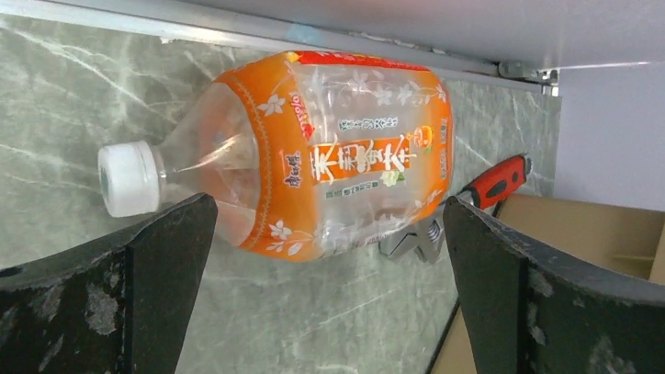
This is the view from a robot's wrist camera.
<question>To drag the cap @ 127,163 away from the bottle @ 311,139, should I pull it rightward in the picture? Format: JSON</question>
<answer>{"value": "no"}</answer>
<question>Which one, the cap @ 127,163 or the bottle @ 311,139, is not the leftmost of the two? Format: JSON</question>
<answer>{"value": "the bottle"}</answer>
